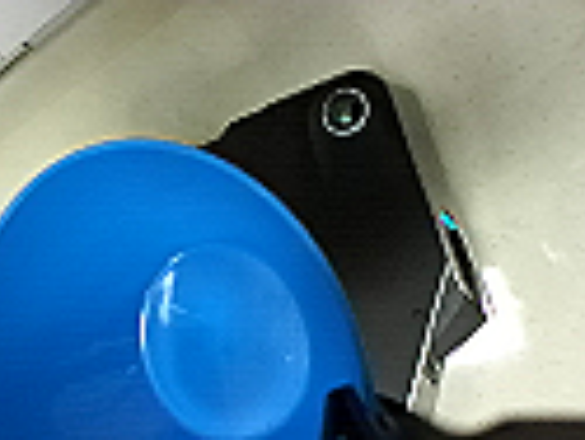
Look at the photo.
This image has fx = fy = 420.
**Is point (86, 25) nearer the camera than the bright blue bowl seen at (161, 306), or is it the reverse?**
The bright blue bowl seen at (161, 306)

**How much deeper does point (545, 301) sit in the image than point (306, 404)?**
45.8 cm

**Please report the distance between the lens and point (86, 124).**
103.8 cm

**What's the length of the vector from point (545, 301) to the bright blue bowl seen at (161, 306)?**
62.2 cm

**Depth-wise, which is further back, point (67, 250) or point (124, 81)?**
Point (124, 81)

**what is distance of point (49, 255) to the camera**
18.3 cm

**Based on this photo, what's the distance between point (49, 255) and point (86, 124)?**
97.6 cm

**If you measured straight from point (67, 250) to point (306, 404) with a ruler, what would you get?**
12.2 cm

